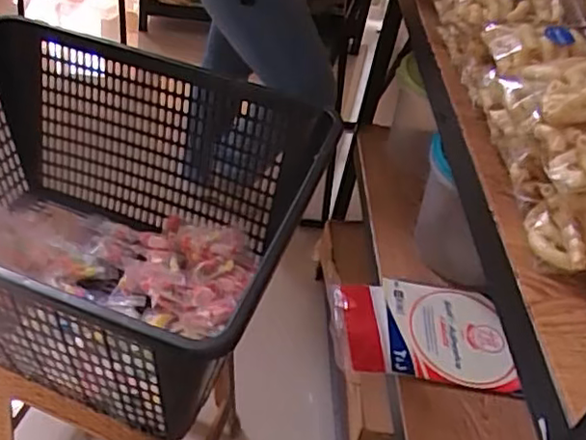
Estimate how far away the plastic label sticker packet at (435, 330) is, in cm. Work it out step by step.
Opposite edges: (331, 320), (509, 347)
Actual size ≈ 26.9 cm
Size in the image = √((509 − 331)² + (347 − 320)²) = 180 px
Focal length ≈ 620 px
Distance = focal length × actual size / size in the image = 620 × 26.9 / 180 = 92.7 cm
